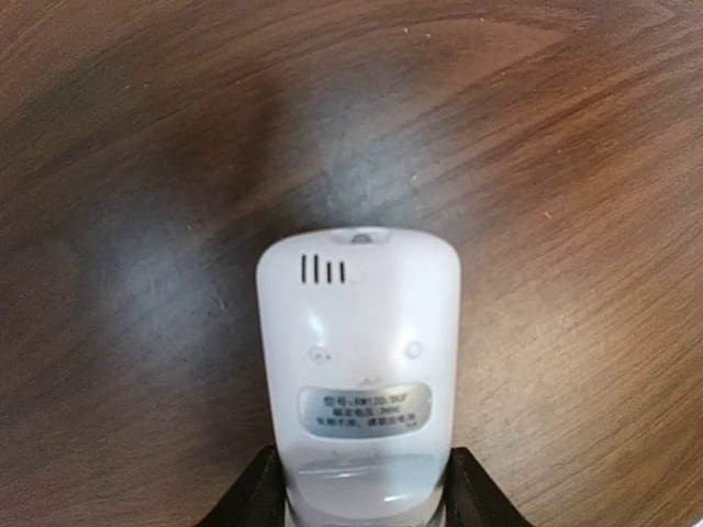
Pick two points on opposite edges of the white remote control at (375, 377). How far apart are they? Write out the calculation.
True size: about 4.3 cm
Edges: (267, 377), (456, 377)
Size in the image = 456 - 267 = 189 px
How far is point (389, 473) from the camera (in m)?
0.075
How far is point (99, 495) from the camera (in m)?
0.104
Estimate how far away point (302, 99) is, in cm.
9.6
